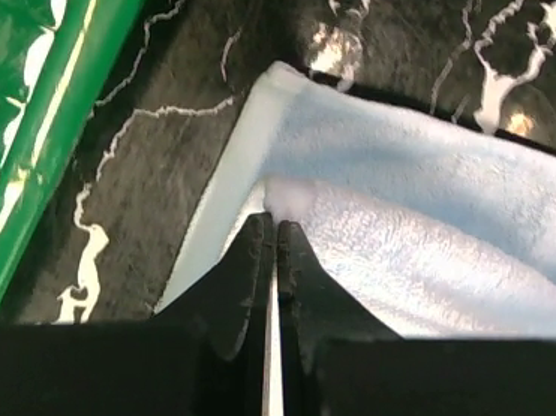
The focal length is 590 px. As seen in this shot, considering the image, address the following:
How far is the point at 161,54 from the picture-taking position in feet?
0.603

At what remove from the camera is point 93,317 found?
23.3cm

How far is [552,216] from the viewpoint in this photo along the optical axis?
212 mm

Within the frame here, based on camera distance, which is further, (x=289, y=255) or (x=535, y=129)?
(x=535, y=129)

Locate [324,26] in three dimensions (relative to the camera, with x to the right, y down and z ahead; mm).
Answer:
(15, -58, 181)

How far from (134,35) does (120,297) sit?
102 millimetres

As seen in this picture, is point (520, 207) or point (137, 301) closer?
point (520, 207)

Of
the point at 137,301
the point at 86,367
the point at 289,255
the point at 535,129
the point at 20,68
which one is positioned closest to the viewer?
the point at 86,367

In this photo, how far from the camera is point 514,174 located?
0.676 ft

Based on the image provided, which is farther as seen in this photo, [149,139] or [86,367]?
[149,139]

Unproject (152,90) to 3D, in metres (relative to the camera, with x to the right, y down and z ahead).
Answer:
(-0.041, -0.039, 0.189)

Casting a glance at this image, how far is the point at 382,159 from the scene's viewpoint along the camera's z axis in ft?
0.657

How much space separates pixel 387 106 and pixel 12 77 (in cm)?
12.2

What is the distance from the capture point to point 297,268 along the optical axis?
104 millimetres

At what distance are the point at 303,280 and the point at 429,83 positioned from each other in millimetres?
118

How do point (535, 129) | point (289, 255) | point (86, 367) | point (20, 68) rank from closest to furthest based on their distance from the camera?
point (86, 367)
point (289, 255)
point (20, 68)
point (535, 129)

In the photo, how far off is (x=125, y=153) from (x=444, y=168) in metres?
0.111

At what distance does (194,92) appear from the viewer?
19.0 cm

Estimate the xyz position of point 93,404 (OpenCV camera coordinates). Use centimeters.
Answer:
(-1.0, 1.1, 3.2)

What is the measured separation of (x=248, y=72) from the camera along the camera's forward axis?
188mm

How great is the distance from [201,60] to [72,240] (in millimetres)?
83

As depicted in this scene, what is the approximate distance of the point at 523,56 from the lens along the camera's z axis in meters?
0.189

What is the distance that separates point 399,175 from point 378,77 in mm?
35
